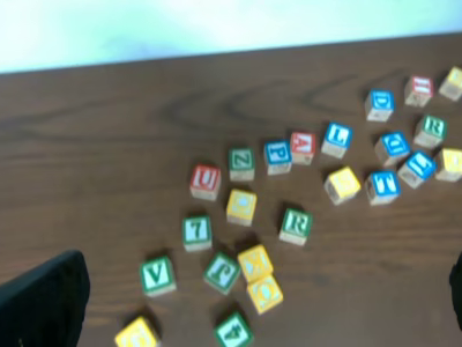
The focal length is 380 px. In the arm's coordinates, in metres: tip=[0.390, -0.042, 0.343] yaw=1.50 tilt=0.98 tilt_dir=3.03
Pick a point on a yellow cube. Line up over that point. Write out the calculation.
Yellow cube: pixel (255, 261)
Spot straight below the gripper: (239, 334)
Error right in the picture: about 0.014 m
Error up in the picture: about 0.070 m
Picture right, in the arm's axes = (cos(yaw), sin(yaw)) = (cos(1.50), sin(1.50)) = (0.071, 0.997)
Picture up, in the arm's axes = (-sin(yaw), cos(yaw)) = (-0.997, 0.071)
Move = error right * picture right + error up * picture up = 0.014 * (0.071, 0.997) + 0.070 * (-0.997, 0.071) = (-0.069, 0.019) m
Goal = tip + move = (0.390, -0.042) + (-0.069, 0.019) = (0.321, -0.023) m
Distance to move = sqrt((-0.069)^2 + 0.019^2) = 0.072 m
Lined up already (within 0.02 m)? 0.072 >= 0.02, so no
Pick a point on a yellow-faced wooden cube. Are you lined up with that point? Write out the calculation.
Yellow-faced wooden cube: pixel (243, 200)
Spot straight below the gripper: (239, 334)
Error right in the picture: about -0.003 m
Error up in the picture: about 0.139 m
Picture right, in the arm's axes = (cos(yaw), sin(yaw)) = (cos(1.50), sin(1.50)) = (0.071, 0.997)
Picture up, in the arm's axes = (-sin(yaw), cos(yaw)) = (-0.997, 0.071)
Move = error right * picture right + error up * picture up = -0.003 * (0.071, 0.997) + 0.139 * (-0.997, 0.071) = (-0.139, 0.007) m
Goal = tip + move = (0.390, -0.042) + (-0.139, 0.007) = (0.251, -0.035) m
Distance to move = sqrt((-0.139)^2 + 0.007^2) = 0.139 m
Lined up (within 0.02 m)? 0.139 >= 0.02, so no
